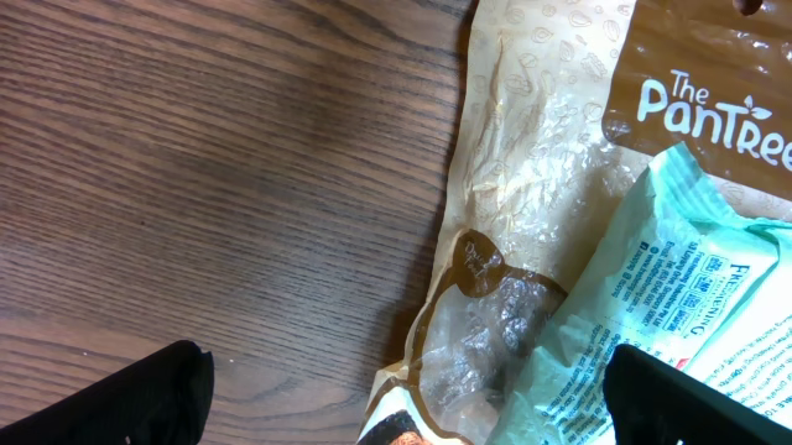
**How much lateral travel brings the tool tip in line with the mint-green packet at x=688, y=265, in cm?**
6.7 cm to the right, more or less.

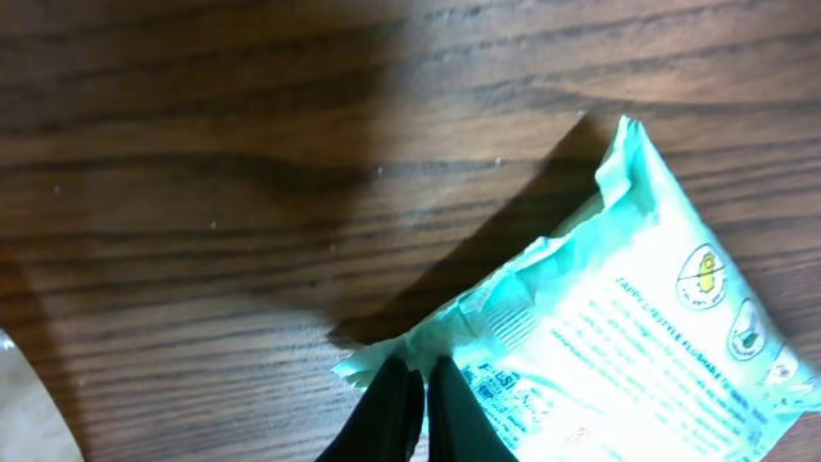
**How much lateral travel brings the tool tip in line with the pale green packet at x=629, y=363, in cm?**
4.6 cm to the right, more or less.

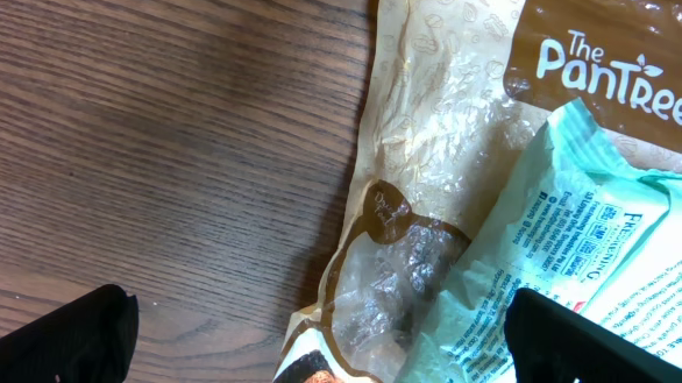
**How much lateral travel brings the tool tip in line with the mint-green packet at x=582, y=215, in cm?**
6.7 cm to the right, more or less.

